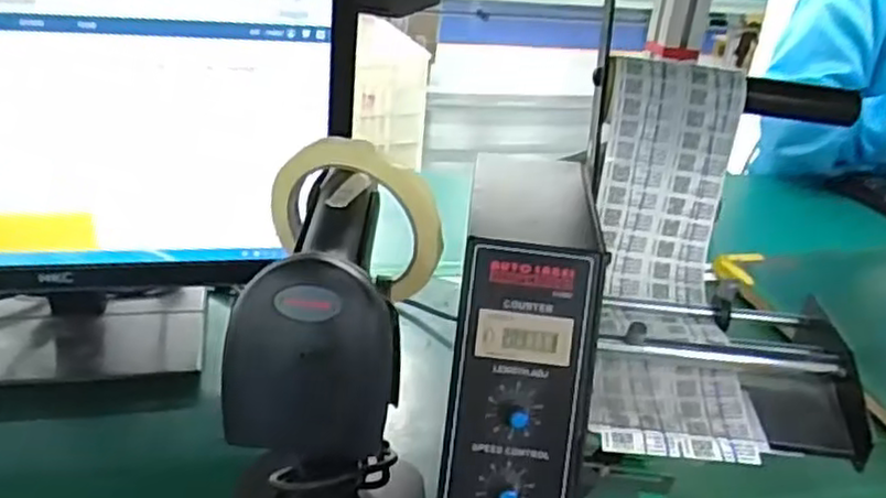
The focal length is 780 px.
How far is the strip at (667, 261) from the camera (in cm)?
46.8
